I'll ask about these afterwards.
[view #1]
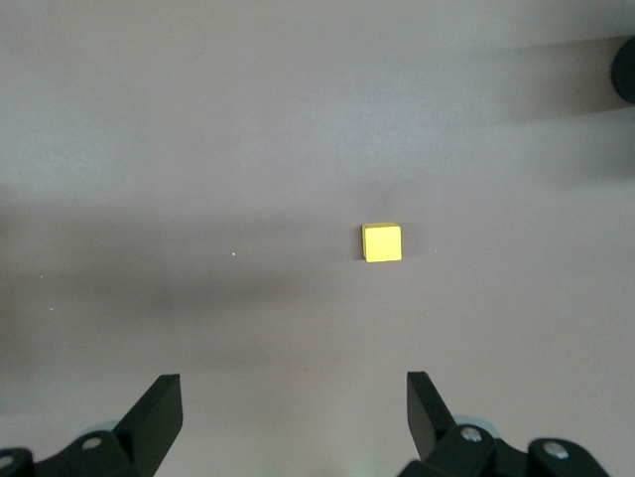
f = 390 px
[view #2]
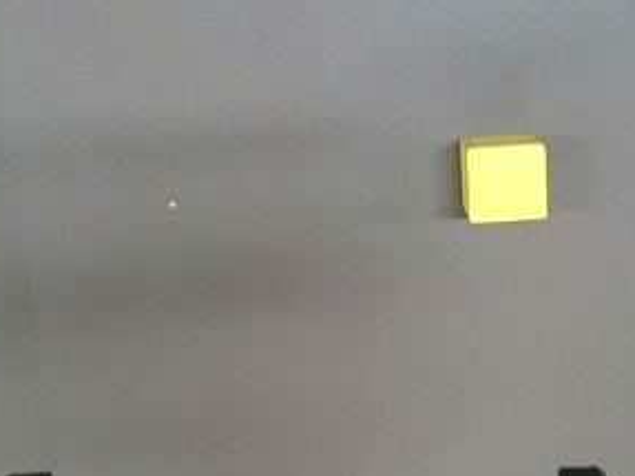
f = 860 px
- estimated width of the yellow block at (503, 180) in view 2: 6 cm
